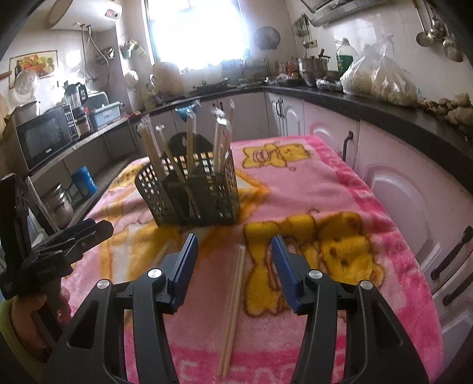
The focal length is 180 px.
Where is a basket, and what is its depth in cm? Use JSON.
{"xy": [215, 204], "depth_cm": 30.1}
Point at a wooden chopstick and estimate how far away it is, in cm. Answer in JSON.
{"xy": [233, 307], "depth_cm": 19.9}
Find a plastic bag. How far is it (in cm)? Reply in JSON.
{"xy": [372, 80], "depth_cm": 33.2}
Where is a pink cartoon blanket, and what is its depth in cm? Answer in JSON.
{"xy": [298, 191], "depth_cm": 36.7}
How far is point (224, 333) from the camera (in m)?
0.170
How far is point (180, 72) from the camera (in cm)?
168.6
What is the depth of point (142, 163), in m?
0.673
